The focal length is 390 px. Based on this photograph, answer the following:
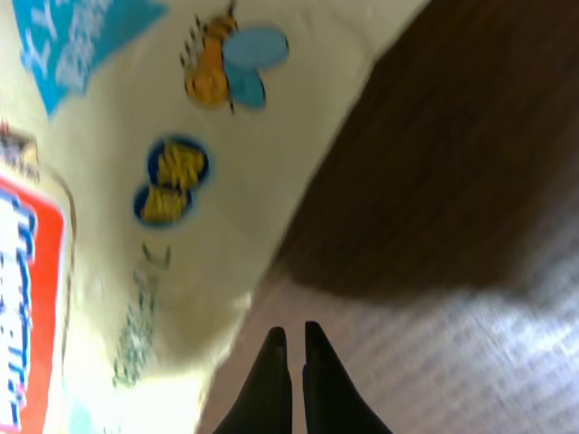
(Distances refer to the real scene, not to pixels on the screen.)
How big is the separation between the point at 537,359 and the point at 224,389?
9.9 centimetres

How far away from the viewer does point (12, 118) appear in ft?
0.234

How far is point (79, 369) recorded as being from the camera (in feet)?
0.311

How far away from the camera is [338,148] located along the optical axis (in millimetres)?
99

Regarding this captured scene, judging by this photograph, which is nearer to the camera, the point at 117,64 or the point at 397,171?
the point at 117,64

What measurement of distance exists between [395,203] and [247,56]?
0.052 meters

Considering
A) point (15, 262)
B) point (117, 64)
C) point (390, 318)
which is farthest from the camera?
point (390, 318)

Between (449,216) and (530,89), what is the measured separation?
3.1 cm

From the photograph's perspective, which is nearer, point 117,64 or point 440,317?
point 117,64

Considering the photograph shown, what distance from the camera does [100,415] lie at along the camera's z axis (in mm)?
102

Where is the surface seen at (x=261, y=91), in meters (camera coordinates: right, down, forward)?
(-0.005, -0.022, 0.069)

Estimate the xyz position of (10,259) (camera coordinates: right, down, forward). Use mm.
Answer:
(-62, 9, 85)

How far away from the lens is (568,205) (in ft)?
0.275

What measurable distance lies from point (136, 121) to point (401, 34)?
5.9cm

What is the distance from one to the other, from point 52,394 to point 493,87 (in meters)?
0.130

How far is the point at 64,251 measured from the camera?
80 millimetres

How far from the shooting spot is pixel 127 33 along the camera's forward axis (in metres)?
0.062

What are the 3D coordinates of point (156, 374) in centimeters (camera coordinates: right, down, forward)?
(-3.2, 3.8, 9.3)

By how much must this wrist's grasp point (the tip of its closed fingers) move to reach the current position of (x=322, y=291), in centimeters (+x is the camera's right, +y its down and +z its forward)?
(1.1, -1.3, 1.8)

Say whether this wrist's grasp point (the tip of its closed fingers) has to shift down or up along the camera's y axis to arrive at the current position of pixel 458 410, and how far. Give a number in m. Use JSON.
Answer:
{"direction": "down", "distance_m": 0.019}

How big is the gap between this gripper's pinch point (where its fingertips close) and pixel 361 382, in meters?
0.036

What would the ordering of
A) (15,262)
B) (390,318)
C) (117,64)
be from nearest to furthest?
1. (117,64)
2. (15,262)
3. (390,318)

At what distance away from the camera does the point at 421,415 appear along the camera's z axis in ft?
0.370

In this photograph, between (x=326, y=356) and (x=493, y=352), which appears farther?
(x=493, y=352)

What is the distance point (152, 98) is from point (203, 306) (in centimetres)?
4.4

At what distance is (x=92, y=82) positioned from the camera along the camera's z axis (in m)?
0.066

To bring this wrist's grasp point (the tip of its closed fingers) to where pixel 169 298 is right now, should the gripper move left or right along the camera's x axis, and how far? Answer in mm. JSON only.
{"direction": "left", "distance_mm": 24}
